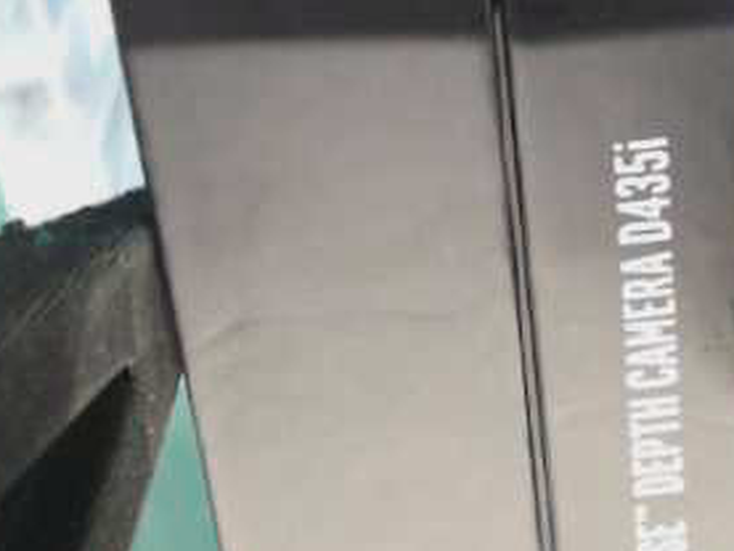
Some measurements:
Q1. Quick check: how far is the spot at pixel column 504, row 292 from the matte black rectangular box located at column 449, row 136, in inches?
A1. 0.6 in

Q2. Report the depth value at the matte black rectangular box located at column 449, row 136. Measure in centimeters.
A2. 14.6 cm

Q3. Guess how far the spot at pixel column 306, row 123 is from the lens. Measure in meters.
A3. 0.146 m

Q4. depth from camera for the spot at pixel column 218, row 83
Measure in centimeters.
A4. 14.5 cm

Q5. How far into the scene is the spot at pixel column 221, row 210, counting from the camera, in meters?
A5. 0.150 m

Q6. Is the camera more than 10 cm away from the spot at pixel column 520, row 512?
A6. Yes

